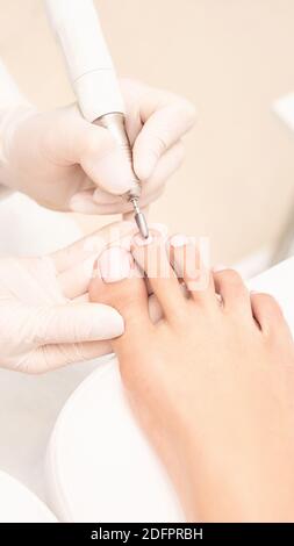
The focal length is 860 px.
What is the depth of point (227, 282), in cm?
56.8
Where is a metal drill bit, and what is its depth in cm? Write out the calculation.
Pixel: (140, 218)
Edge pixels: (133, 198), (147, 238)
Apparent span = √((147 - 133)² + (238 - 198)²) = 42 px
Real span ≈ 2.8 cm
Depth = focal length · real span / apparent span = 860 · 2.8 / 42 = 57.3 cm
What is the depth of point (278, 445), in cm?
50.0
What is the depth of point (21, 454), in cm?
59.4
